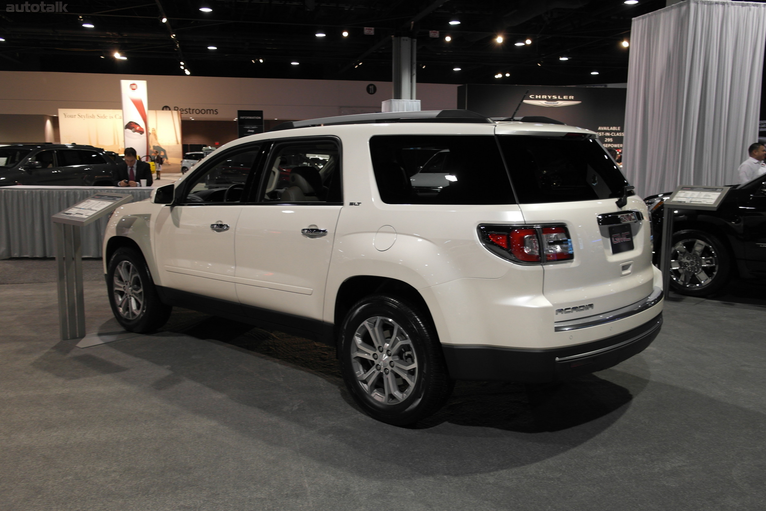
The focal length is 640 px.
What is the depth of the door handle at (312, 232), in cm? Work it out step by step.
Opposite edges: (301, 229), (325, 235)
True span ≈ 15.9 cm
Apparent span = √((325 - 301)² + (235 - 229)²) = 25 px
Distance from the camera = focal length · true span / apparent span = 640 · 15.9 / 25 = 407.0 cm
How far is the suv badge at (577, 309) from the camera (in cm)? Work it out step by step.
Opposite edges: (555, 312), (593, 306)
True span ≈ 20.0 cm
Apparent span = √((593 - 555)² + (312 - 306)²) = 38 px
Distance from the camera = focal length · true span / apparent span = 640 · 20.0 / 38 = 336.8 cm
